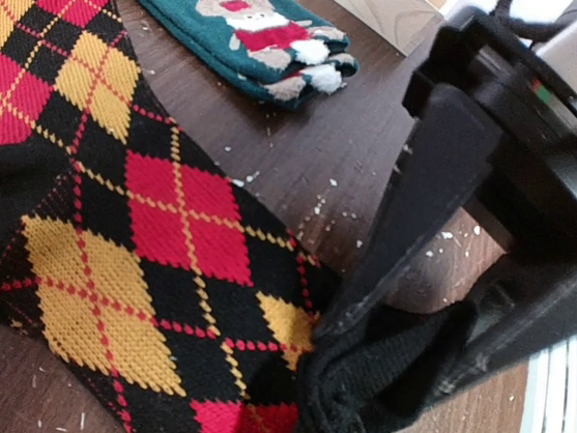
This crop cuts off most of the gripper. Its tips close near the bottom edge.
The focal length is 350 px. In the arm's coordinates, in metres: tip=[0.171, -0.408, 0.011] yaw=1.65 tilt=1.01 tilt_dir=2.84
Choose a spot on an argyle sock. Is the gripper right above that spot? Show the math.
Argyle sock: pixel (155, 277)
Going straight down, the gripper lands at: (326, 427)
Error right in the picture ≈ -0.053 m
Error up in the picture ≈ 0.037 m
Picture right, in the arm's axes = (cos(yaw), sin(yaw)) = (cos(1.65), sin(1.65)) = (-0.079, 0.997)
Picture up, in the arm's axes = (-sin(yaw), cos(yaw)) = (-0.997, -0.079)
Move = error right × picture right + error up × picture up = -0.053 × (-0.079, 0.997) + 0.037 × (-0.997, -0.079) = (-0.033, -0.056) m
Target = tip + move = (0.171, -0.408) + (-0.033, -0.056) = (0.138, -0.464) m
Distance to move = √((-0.033)² + (-0.056)²) = 0.065 m
Lined up (within 0.02 m)? 0.065 ≥ 0.02, so no
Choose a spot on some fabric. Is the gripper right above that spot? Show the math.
Fabric: pixel (276, 51)
Going straight down, the gripper lands at: (326, 427)
Error right in the picture ≈ -0.031 m
Error up in the picture ≈ 0.154 m
Picture right, in the arm's axes = (cos(yaw), sin(yaw)) = (cos(1.65), sin(1.65)) = (-0.079, 0.997)
Picture up, in the arm's axes = (-sin(yaw), cos(yaw)) = (-0.997, -0.079)
Move = error right × picture right + error up × picture up = -0.031 × (-0.079, 0.997) + 0.154 × (-0.997, -0.079) = (-0.151, -0.043) m
Target = tip + move = (0.171, -0.408) + (-0.151, -0.043) = (0.020, -0.451) m
Distance to move = √((-0.151)² + (-0.043)²) = 0.157 m
Lined up (within 0.02 m)? 0.157 ≥ 0.02, so no
